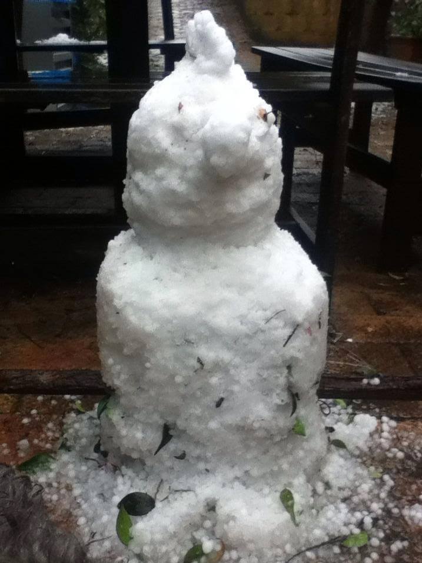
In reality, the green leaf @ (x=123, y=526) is 1.9 cm wide.
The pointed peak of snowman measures 5.0 cm across.
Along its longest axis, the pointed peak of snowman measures 7.6 cm.
